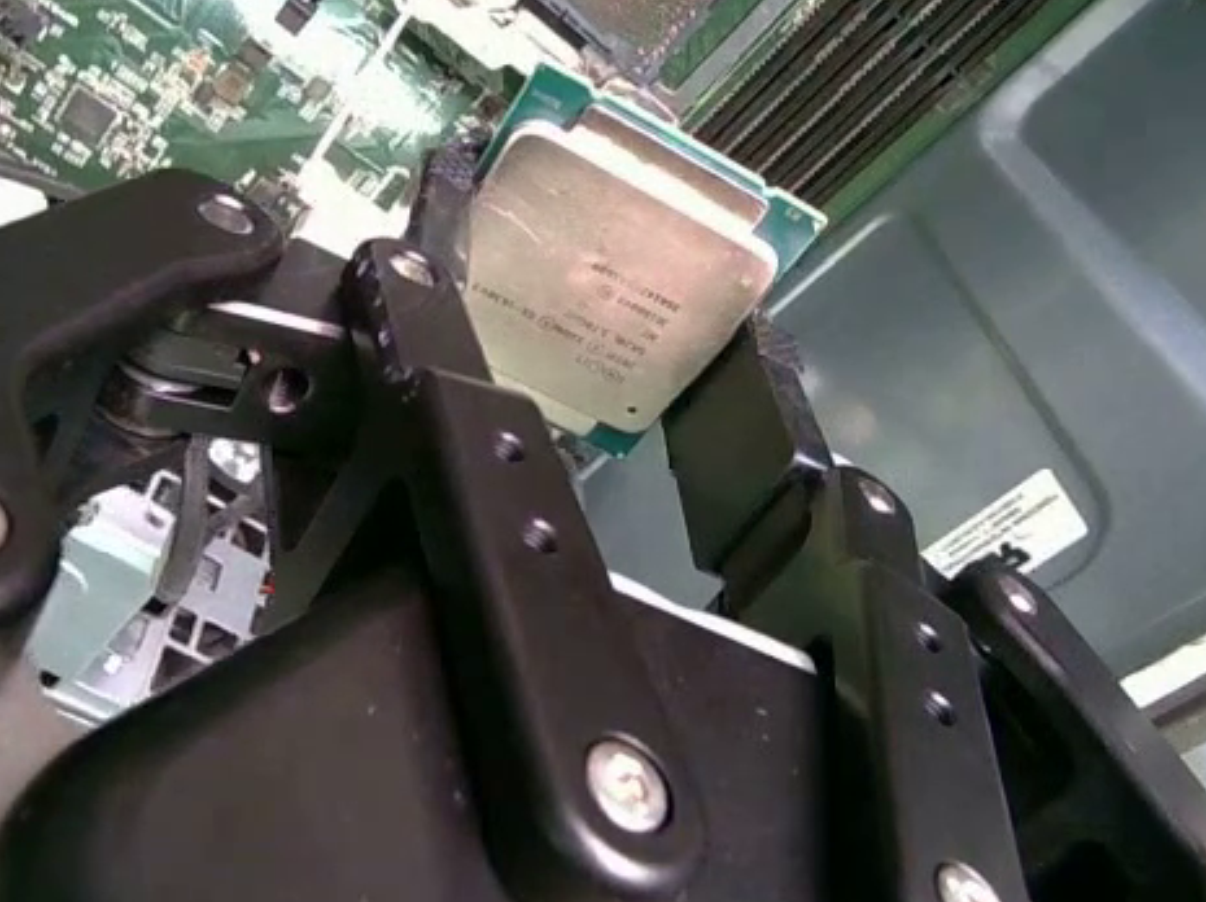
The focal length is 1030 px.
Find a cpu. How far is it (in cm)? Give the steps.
Position in the image: (626, 255)
Endpoints: (475, 189), (726, 340)
Apparent size = √((726 − 475)² + (340 − 189)²) = 293 px
True size ≈ 4.3 cm
Depth = focal length × true size / apparent size = 1030 × 4.3 / 293 = 15.1 cm
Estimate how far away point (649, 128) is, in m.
0.144
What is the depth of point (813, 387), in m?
0.241
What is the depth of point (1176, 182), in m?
0.192
